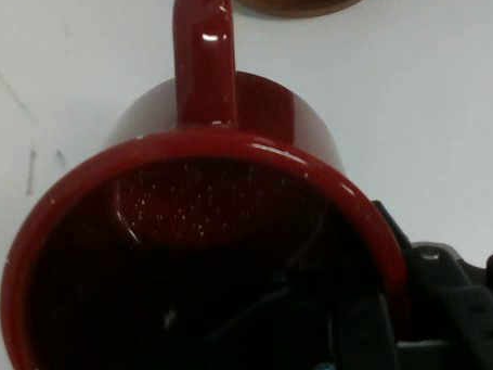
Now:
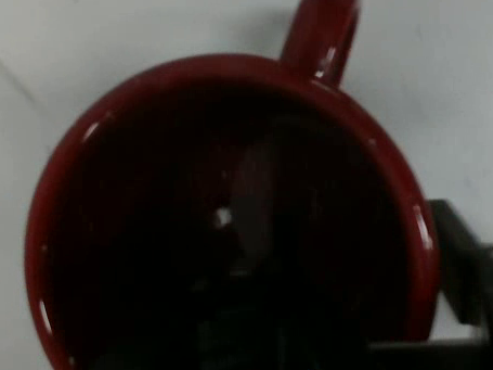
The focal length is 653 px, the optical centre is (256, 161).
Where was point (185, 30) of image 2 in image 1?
[137, 81]
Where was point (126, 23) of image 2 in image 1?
[100, 72]
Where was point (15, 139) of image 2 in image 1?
[14, 136]
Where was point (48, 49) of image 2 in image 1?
[47, 82]
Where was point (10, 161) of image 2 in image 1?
[7, 150]
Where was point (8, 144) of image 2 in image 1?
[8, 139]
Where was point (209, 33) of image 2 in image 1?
[152, 84]
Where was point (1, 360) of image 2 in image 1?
out of view
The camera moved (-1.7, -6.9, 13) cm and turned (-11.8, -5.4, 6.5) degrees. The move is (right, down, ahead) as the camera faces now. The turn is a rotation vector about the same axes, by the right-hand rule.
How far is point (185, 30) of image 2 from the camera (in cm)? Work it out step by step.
In image 1: (137, 81)
Lens distortion: small
With the camera's turn undone = (137, 81) rotated by (11.8, 5.4, -6.5) degrees = (179, -48)
Shift in y = -48 - 30 = -78 px
Pixels from centre = -48 - 161 = -209 px
Depth = (focal length * move down - pixels from centre * move ahead) / shift = (653 * (-6.9) - (-209) * 13) / (-78) = (-4505.7 - (-2717)) / (-78) = -1788.7 / (-78) = 22.9 cm
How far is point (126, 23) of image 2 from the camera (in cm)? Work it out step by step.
In image 1: (100, 72)
Lens distortion: small
With the camera's turn undone = (100, 72) rotated by (11.8, 5.4, -6.5) degrees = (141, -52)
Shift in y = -52 - 23 = -75 px
Pixels from centre = -52 - 161 = -213 px
Depth = (focal length * move down - pixels from centre * move ahead) / shift = (653 * (-6.9) - (-213) * 13) / (-75) = (-4505.7 - (-2769)) / (-75) = -1736.7 / (-75) = 23.2 cm
